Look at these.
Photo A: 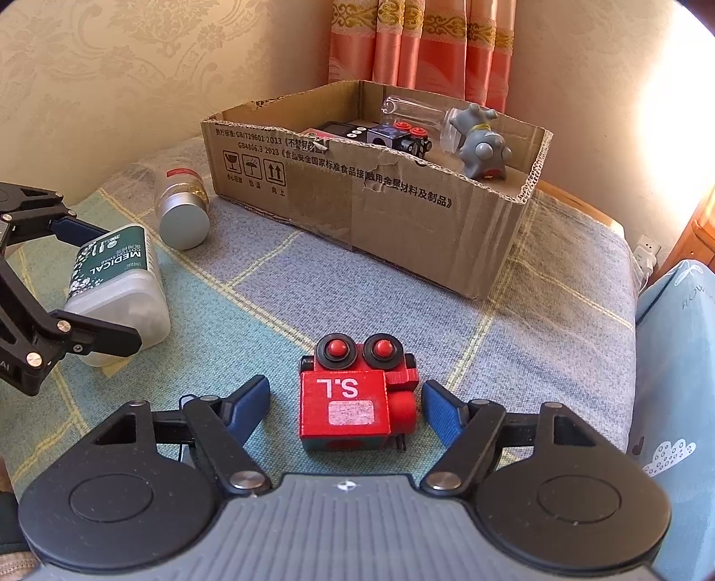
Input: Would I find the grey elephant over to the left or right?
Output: Right.
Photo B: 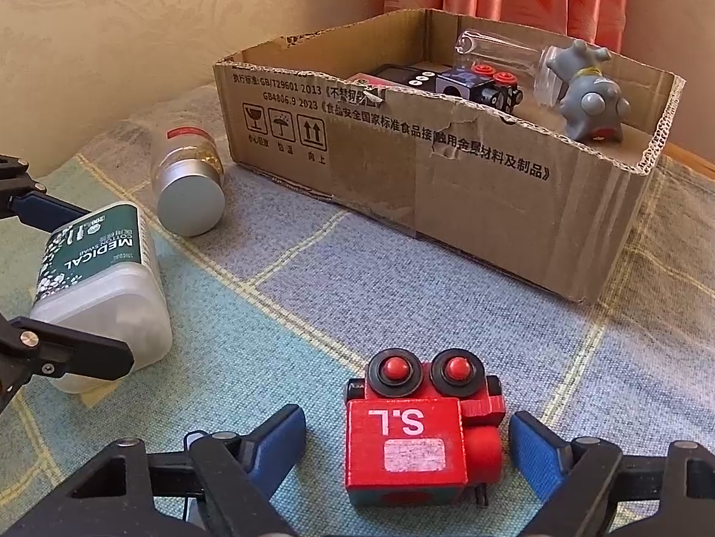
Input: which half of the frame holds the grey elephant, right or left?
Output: Right.
